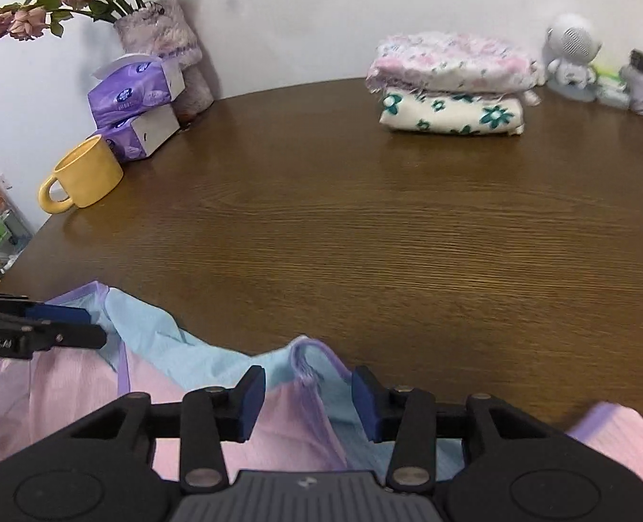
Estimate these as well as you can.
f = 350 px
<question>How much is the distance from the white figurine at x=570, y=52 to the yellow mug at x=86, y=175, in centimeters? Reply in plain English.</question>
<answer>Best guess: 72.2 cm.</answer>
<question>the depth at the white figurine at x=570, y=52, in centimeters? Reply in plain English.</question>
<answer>It's 34.9 cm away.</answer>
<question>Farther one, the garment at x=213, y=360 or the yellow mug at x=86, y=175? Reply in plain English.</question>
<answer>The yellow mug is the more distant one.</answer>
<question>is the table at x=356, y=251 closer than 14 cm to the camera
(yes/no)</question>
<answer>no</answer>
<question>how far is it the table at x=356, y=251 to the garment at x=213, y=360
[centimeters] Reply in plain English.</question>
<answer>About 12.5 cm.</answer>
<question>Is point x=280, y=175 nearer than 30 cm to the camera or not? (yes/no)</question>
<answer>no</answer>
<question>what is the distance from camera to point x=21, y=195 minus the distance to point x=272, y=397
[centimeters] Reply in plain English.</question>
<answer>About 98.4 cm further away.</answer>
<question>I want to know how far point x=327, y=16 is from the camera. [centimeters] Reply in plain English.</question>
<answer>48.8 cm, roughly.</answer>
